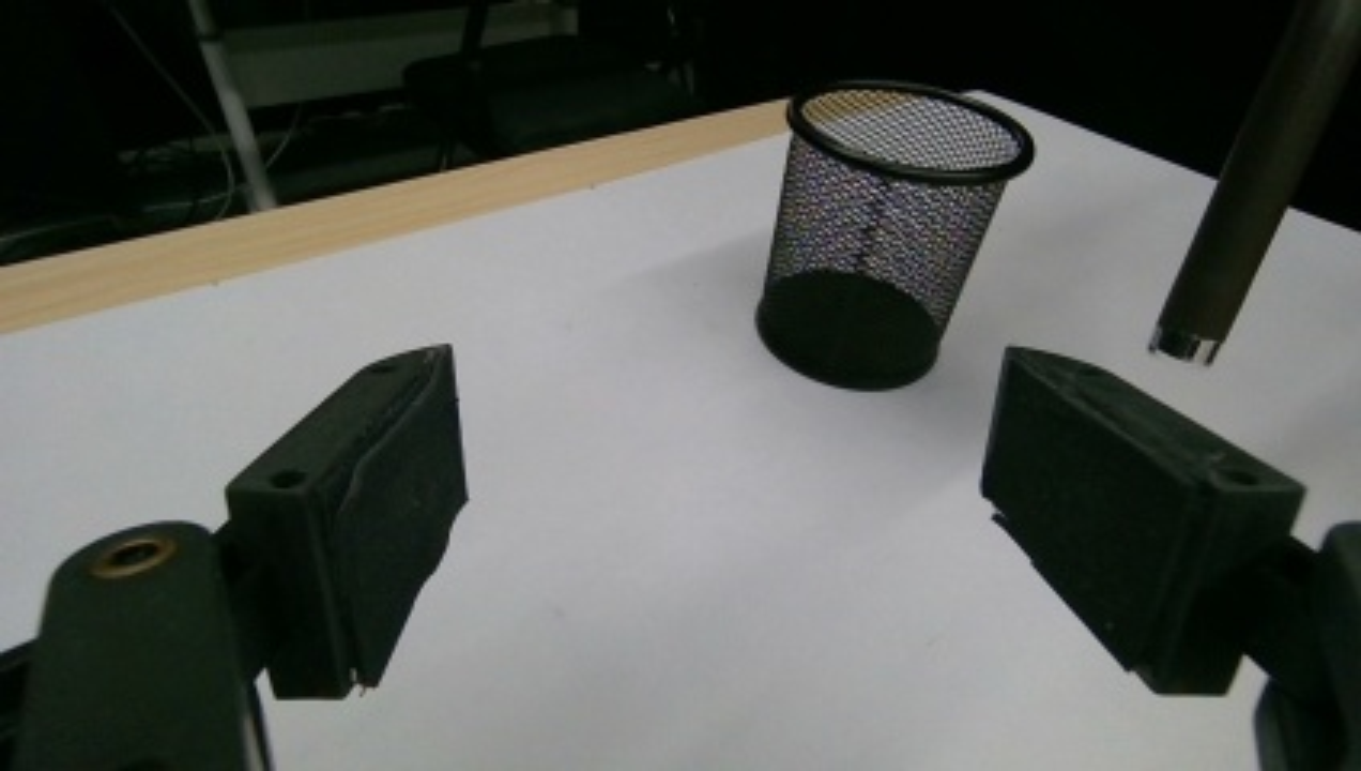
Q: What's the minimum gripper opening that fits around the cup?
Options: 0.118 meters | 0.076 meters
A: 0.076 meters
